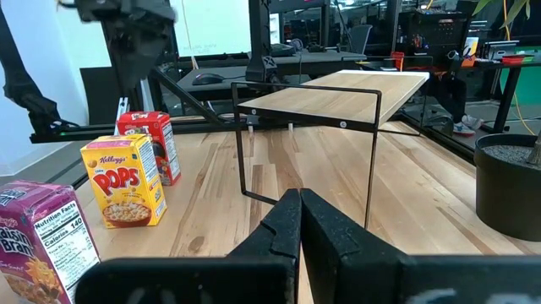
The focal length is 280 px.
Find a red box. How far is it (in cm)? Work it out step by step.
Location: (138, 122)
Edge pixels: (134, 112), (179, 166)
Size in the image = sqrt((179 - 134)^2 + (166 - 112)^2) = 70 px
True size ≈ 12.0 cm
Depth = focal length * true size / size in the image = 280 * 12.0 / 70 = 48.0 cm
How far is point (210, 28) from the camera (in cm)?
339.6
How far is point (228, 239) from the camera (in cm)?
35.2
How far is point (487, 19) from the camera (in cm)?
220.0
